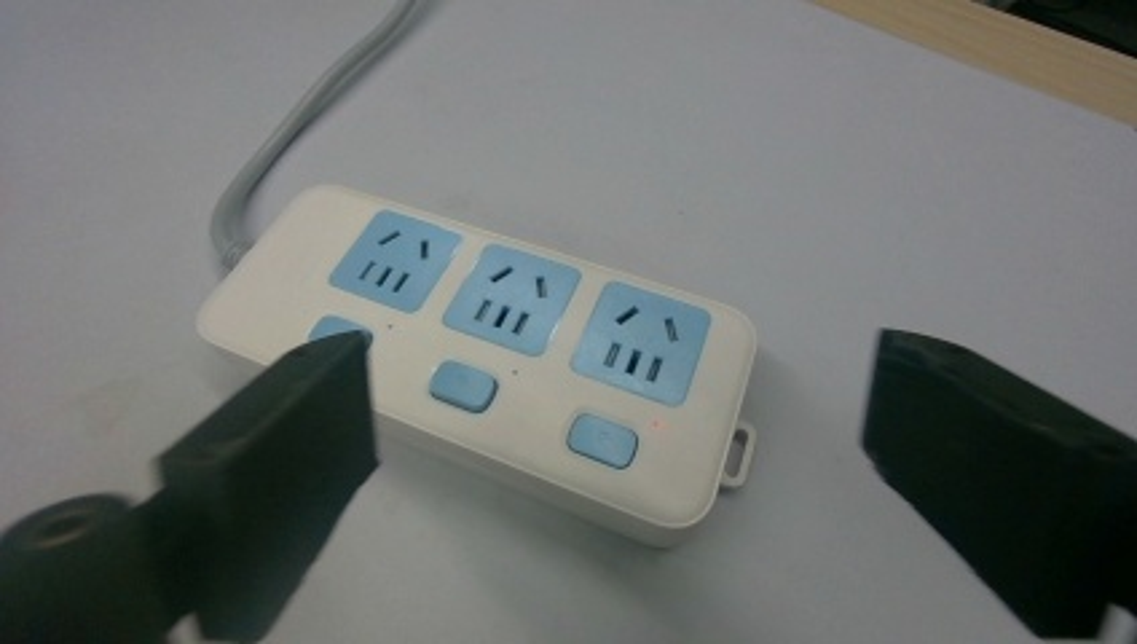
Q1. Whats the length of the power strip
A rough figure will do. Say it as you would aloud.
A1. seventeen centimetres

Q2. Can I get the width of the power strip? A rough figure will do. Say it as you would aloud.
A2. seven centimetres

Q3. Need depth of the power strip from the camera. A rough figure will do. Say it as you would aloud.
A3. seventeen centimetres

